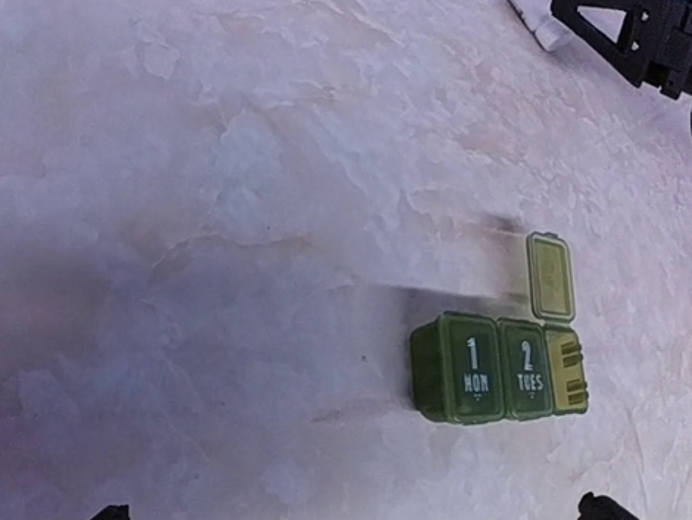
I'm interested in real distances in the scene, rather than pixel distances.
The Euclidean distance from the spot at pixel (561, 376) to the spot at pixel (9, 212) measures 22.1 centimetres.
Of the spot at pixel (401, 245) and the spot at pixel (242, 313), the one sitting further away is the spot at pixel (401, 245).
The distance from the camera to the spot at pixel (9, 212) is 14.1 centimetres.
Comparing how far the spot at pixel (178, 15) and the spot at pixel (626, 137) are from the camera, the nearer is the spot at pixel (178, 15).
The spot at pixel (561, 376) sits 20.9 centimetres from the camera.
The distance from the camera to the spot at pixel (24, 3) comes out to 16.3 centimetres.
